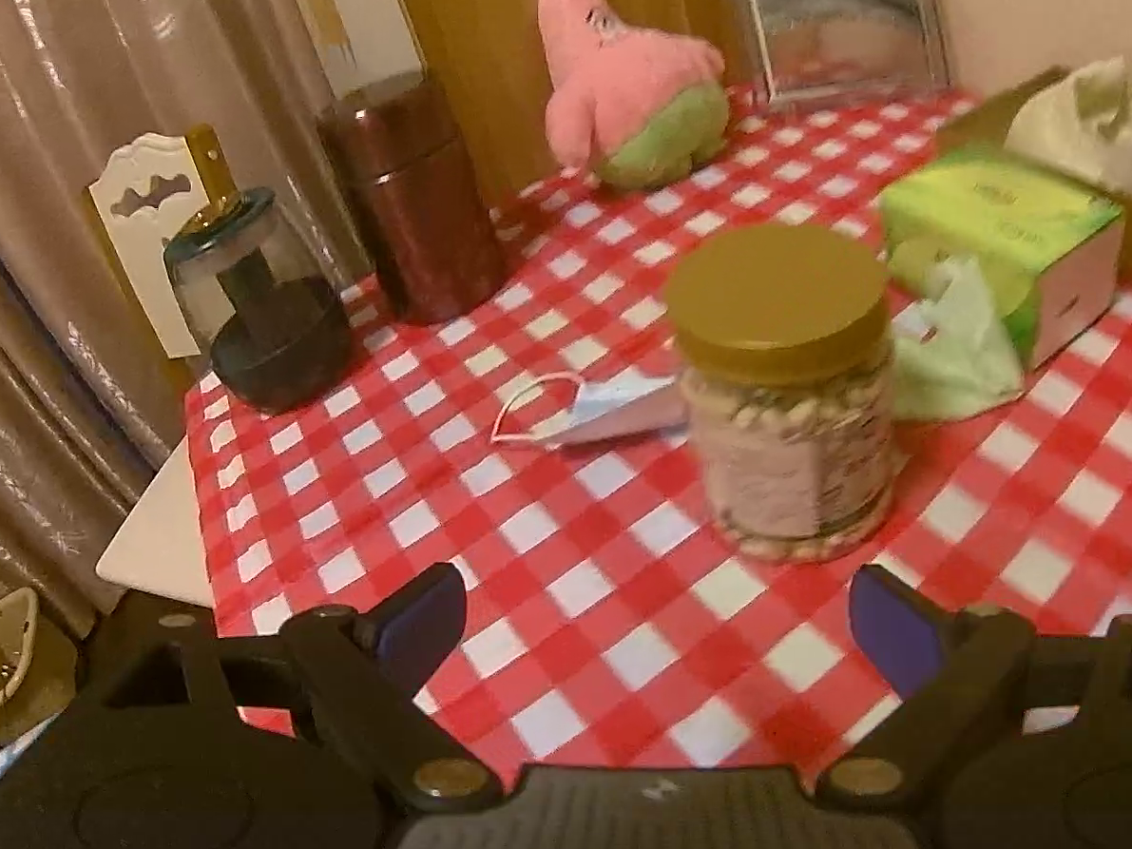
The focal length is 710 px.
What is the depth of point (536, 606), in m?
0.358
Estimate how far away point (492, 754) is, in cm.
29.9
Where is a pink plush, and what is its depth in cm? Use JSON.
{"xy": [617, 77], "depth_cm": 58.6}
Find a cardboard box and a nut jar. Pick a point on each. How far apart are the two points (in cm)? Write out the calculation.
Cardboard box: pixel (1045, 240), depth ~ 34.8 cm
Nut jar: pixel (780, 313), depth ~ 27.4 cm
Difference across the image ~ 17.7 cm
Depth difference = 34.8 - 27.4 = 7.4 cm
Distance = sqrt(difference across the image**2 + depth difference**2) = sqrt(17.7**2 + 7.4**2) = 19.2 cm
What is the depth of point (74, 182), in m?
0.997
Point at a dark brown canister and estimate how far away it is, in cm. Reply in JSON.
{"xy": [394, 145], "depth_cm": 48.7}
